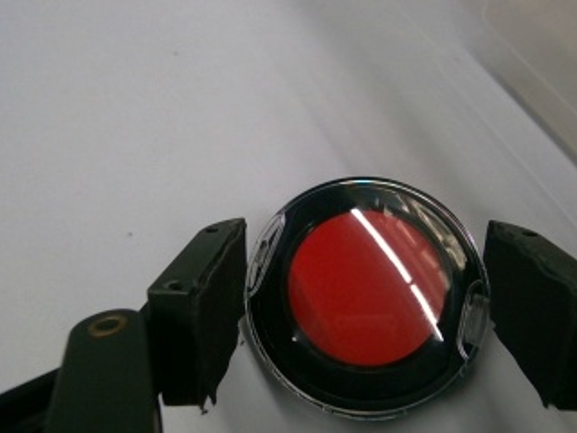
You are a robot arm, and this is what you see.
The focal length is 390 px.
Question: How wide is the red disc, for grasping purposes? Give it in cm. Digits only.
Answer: 3.5

